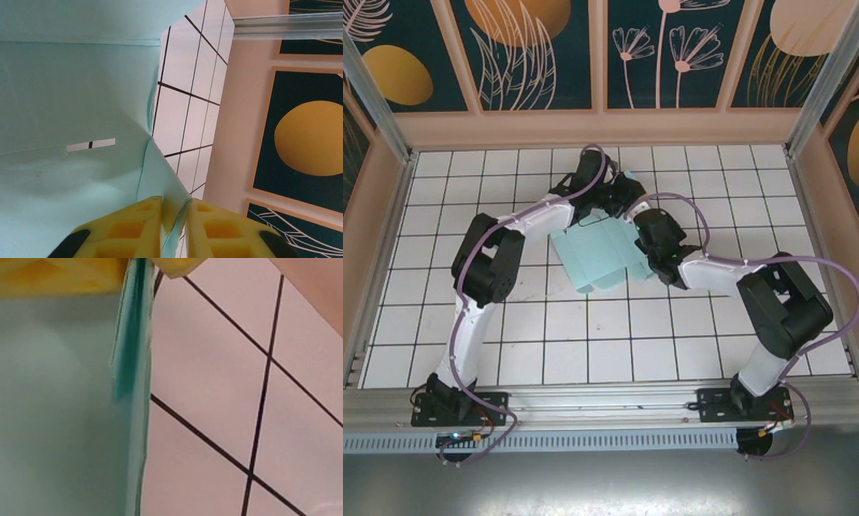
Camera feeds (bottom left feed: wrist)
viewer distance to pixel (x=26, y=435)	8 in
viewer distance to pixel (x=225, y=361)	12 in
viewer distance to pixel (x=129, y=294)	4 in
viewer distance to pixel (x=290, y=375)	14 in
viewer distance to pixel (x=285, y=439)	13 in
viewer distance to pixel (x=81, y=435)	8 in
